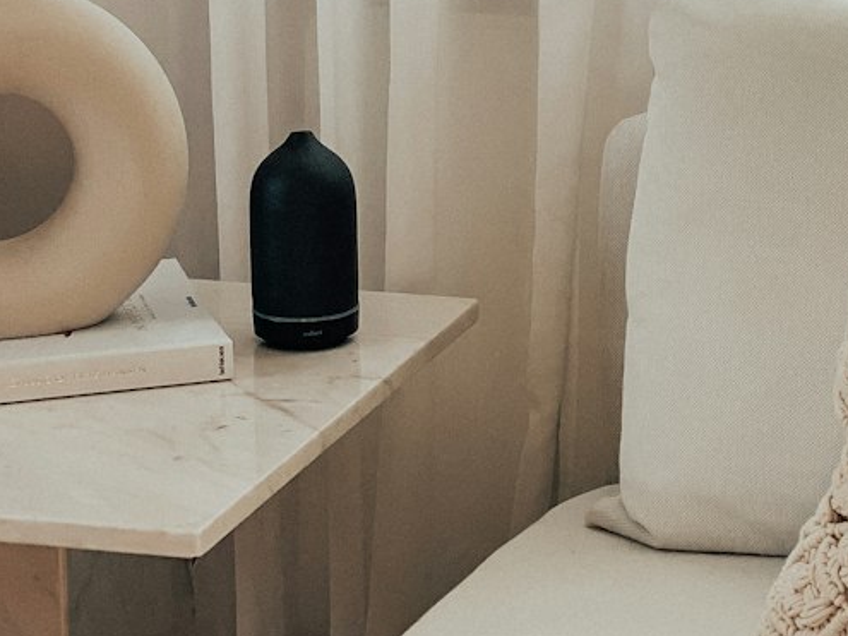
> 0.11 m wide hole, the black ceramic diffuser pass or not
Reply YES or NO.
YES.
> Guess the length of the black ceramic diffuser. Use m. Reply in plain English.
Along its longest axis, the black ceramic diffuser measures 0.16 m.
